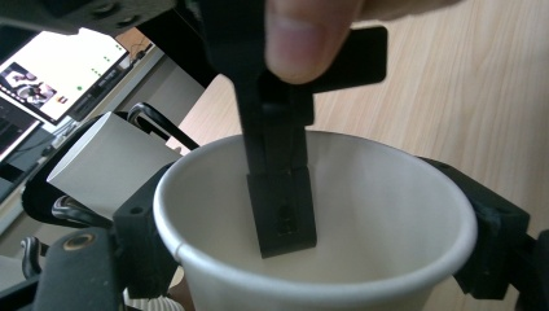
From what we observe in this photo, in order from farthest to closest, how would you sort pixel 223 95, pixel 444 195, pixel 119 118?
pixel 223 95 → pixel 119 118 → pixel 444 195

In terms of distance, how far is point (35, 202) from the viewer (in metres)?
0.828

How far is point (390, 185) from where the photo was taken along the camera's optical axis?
3.54 inches

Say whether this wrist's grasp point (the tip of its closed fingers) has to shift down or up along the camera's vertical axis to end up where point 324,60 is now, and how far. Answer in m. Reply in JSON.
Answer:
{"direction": "up", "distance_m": 0.028}

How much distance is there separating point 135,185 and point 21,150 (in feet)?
6.063

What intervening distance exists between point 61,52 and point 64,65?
0.067 metres

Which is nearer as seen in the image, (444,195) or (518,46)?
(444,195)

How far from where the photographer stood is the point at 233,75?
0.073m

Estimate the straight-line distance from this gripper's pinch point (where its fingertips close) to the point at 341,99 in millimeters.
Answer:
197

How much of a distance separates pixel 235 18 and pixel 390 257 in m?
0.082

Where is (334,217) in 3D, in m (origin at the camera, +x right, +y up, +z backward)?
(0.022, -0.023, -0.102)

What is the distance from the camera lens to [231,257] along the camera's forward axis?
9.4 cm

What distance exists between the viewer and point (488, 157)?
161 millimetres

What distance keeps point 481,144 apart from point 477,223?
130 mm

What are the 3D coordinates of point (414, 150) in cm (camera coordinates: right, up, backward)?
(9.8, 0.3, -19.4)

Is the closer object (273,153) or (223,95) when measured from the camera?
(273,153)

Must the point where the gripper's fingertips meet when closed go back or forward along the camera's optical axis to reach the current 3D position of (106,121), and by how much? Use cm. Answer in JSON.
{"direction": "forward", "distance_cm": 5.1}

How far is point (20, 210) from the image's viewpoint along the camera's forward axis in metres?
1.184

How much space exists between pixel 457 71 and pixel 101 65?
1.893m

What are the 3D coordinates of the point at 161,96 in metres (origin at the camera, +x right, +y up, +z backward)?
(-0.653, 0.339, -1.623)

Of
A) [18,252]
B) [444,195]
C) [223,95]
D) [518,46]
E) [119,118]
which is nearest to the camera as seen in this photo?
[444,195]

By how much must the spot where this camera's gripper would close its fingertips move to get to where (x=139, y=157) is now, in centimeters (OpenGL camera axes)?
(-9.2, 0.5, -5.7)

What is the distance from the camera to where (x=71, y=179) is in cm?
15.4

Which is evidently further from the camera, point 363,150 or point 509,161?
point 509,161

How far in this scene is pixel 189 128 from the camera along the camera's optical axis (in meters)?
0.537

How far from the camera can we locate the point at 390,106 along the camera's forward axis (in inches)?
9.30
